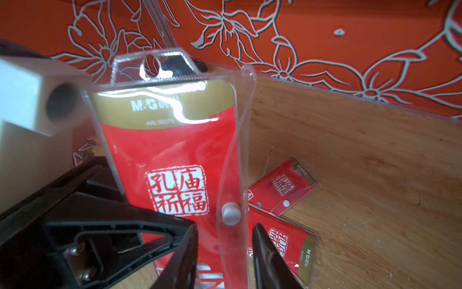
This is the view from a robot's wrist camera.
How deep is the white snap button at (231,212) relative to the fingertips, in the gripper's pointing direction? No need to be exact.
1 centimetre.
